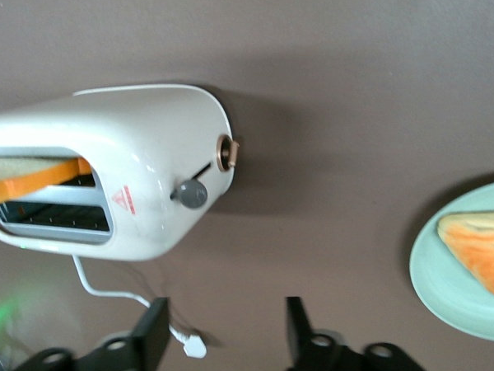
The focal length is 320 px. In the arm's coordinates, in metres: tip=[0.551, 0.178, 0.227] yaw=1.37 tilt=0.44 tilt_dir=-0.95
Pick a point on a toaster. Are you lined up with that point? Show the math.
Toaster: pixel (157, 145)
Spot straight below the gripper: (304, 156)
Gap right in the image: about -0.087 m
Gap up in the image: about 0.049 m
Image right, in the arm's axes = (cos(yaw), sin(yaw)) = (cos(1.37), sin(1.37)) = (0.199, 0.980)
Image up, in the arm's axes = (-sin(yaw), cos(yaw)) = (-0.980, 0.199)
Move = gap right * image right + gap up * image up = -0.087 * (0.199, 0.980) + 0.049 * (-0.980, 0.199) = (-0.065, -0.076) m
New position = tip + move = (0.551, 0.178) + (-0.065, -0.076) = (0.486, 0.102) m
Distance to move = sqrt((-0.065)^2 + (-0.076)^2) = 0.100 m
Lined up (within 0.02 m)? 0.100 >= 0.02, so no
